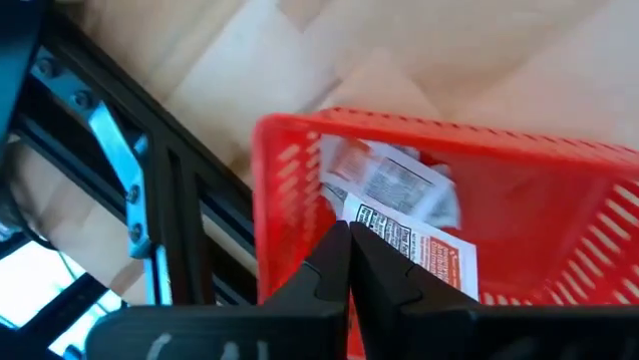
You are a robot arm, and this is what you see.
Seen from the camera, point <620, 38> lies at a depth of 12 centimetres.
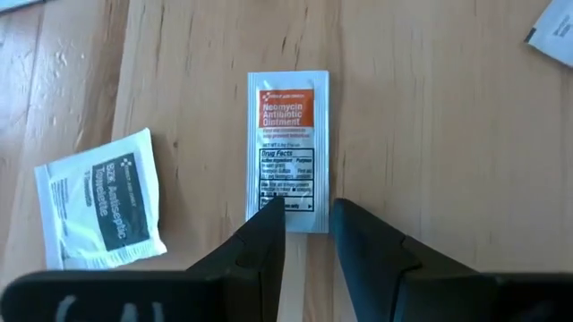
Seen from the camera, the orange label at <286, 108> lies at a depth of 11 centimetres.
